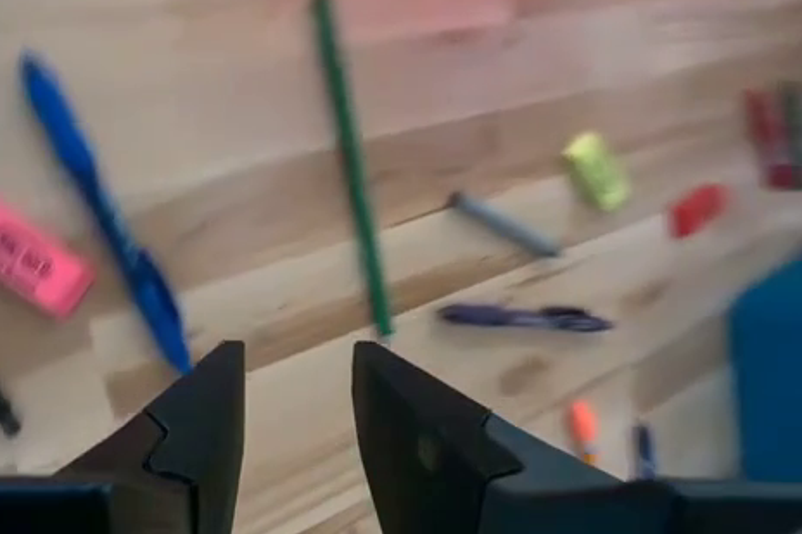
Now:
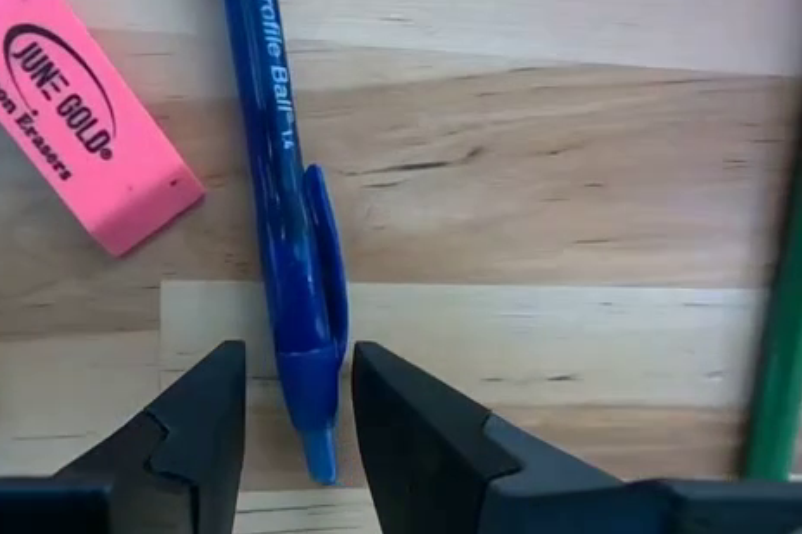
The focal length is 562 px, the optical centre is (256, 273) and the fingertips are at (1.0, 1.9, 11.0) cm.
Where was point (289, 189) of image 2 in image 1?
[136, 265]
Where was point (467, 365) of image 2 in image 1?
[240, 314]
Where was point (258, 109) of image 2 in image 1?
[113, 235]
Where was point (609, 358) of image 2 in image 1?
[300, 290]
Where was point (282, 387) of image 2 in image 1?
[160, 350]
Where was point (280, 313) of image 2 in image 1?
[150, 318]
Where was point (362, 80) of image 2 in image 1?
[152, 204]
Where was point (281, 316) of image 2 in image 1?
[150, 319]
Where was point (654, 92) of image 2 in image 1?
[274, 170]
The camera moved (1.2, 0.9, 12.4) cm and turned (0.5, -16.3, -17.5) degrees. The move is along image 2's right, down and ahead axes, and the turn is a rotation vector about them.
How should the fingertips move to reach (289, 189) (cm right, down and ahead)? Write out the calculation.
Same point in image 1: (136, 265)
Lens distortion: small
Without the rotation = (136, 265) rotated by (-0.5, 16.3, 17.5) degrees = (302, 259)
Parallax in y = 259 - 189 = 70 px
Pixels from centre = 259 - 273 = -14 px
Depth = (focal length * move down - pixels from centre * move ahead) / parallax = (562 * 0.9 - (-14) * 12.4) / 70 = (505.8 - (-173.6)) / 70 = 679.4 / 70 = 9.7 cm
Right of the camera = (x - centre x) * depth / focal length = (289 - 256) * 9.7 / 562 = 0.6 cm
Down from the camera = (y - centre y) * depth / focal length = (189 - 273) * 9.7 / 562 = -1.4 cm
From the fingertips = (right, down, depth) - fingertips = (0.6, -1.4, 9.7) - (1.0, 1.9, 11.0) = (-0.4, -3.3, -1.3) cm
Would closing now pinch that exact spot? no
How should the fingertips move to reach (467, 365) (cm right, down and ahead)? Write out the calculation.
Same point in image 1: (240, 314)
Lens distortion: small
Without the rotation = (240, 314) rotated by (-0.5, 16.3, 17.5) degrees = (388, 338)
Parallax in x = 388 - 467 = -79 px
Pixels from centre = 388 - 256 = 132 px
Depth = (focal length * move right - pixels from centre * move ahead) / parallax = (562 * 1.2 - 132 * 12.4) / (-79) = (674.4 - 1636.8) / (-79) = -962.4 / (-79) = 12.2 cm
Right of the camera = (x - centre x) * depth / focal length = (467 - 256) * 12.2 / 562 = 4.6 cm
Down from the camera = (y - centre y) * depth / focal length = (365 - 273) * 12.2 / 562 = 2.0 cm
From the fingertips = (right, down, depth) - fingertips = (4.6, 2.0, 12.2) - (1.0, 1.9, 11.0) = (3.6, 0.1, 1.2) cm
Would closing now pinch that exact spot? maybe
